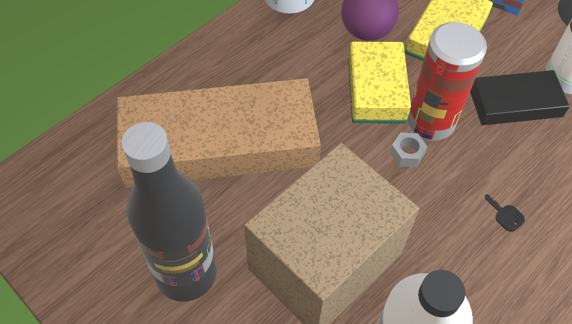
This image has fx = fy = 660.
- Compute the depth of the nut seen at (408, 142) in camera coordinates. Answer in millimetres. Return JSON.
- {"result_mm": 709}
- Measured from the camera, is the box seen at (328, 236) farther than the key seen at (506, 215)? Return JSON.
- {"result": false}
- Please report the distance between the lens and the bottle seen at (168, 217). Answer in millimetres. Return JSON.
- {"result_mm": 491}
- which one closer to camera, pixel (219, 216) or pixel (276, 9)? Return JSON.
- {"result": "pixel (219, 216)"}
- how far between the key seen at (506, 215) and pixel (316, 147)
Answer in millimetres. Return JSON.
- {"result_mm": 204}
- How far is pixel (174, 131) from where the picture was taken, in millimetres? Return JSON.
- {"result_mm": 672}
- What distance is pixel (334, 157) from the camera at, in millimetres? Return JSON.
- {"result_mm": 591}
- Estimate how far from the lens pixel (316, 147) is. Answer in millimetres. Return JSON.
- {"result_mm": 668}
